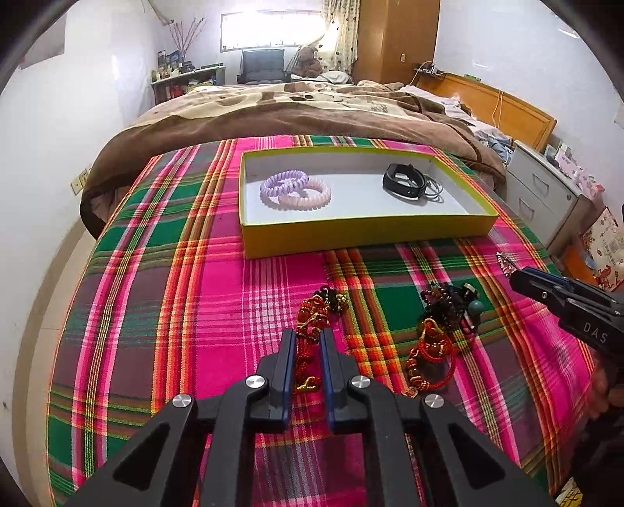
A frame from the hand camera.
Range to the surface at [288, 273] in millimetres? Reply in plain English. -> It's roughly 180 mm from the lens.
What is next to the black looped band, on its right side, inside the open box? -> A thin grey looped item
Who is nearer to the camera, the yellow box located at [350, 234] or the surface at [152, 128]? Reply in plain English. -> The yellow box located at [350, 234] is closest.
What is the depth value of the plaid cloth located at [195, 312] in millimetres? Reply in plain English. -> That's 152 mm.
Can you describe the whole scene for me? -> A table covered with a bright plaid cloth stands in a bedroom, with a shallow open box and some beaded, tangled accessories on it. Behind it are a bed with a brown patterned blanket, a grey bedside cabinet and a window with a curtain. Black gripper jaws reach in from the bottom, and another black gripper is held by a hand at the right.
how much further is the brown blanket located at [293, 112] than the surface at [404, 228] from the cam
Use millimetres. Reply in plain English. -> The brown blanket located at [293, 112] sits 496 mm further back.
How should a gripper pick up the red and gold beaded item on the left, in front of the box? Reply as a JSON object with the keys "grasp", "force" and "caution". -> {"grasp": "close the jaws around the bunched middle of the beads from above", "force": "gentle but firm enough to stop it slipping", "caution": "avoid pinching the tablecloth and lift slowly so loose strands do not snag"}
